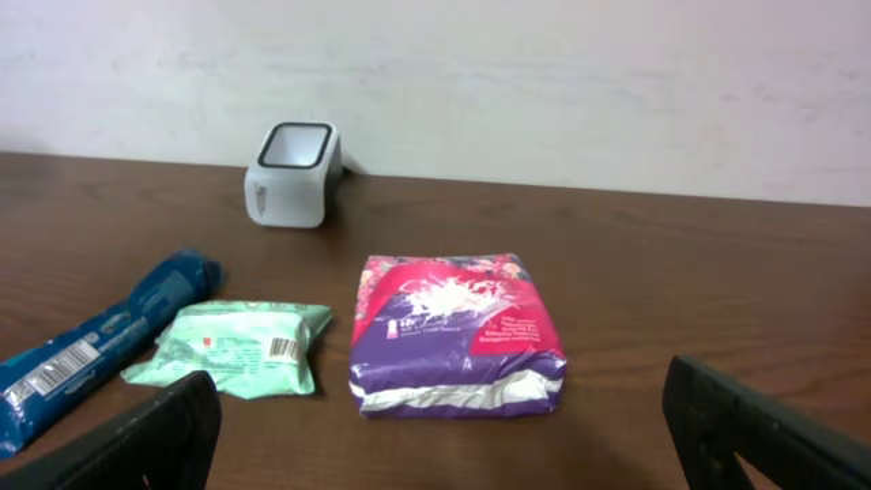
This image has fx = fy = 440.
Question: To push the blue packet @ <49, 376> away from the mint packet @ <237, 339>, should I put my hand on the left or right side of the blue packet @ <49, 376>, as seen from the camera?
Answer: right

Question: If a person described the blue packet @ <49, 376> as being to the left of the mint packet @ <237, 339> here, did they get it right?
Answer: yes

